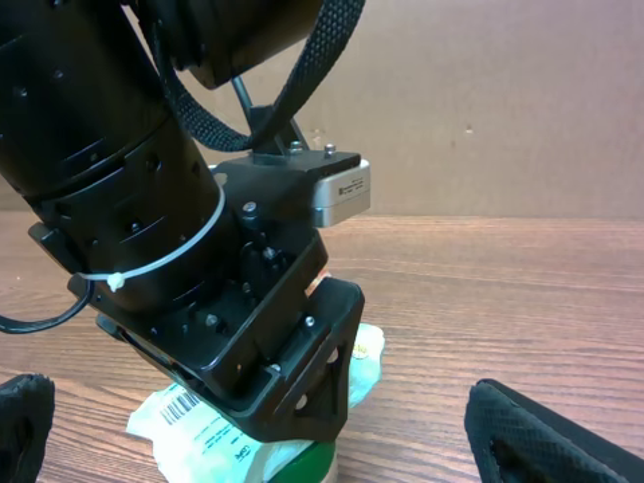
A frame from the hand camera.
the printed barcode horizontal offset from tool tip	left: 3 centimetres
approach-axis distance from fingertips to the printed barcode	7 centimetres
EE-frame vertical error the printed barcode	down: 8 centimetres
